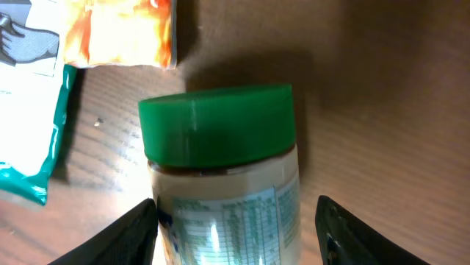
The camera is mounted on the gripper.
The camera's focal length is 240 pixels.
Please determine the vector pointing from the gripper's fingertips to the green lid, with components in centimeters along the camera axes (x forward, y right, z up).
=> (-1.9, -0.3, 3.6)
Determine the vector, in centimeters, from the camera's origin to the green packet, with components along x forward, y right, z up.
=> (13.5, -11.6, 0.0)
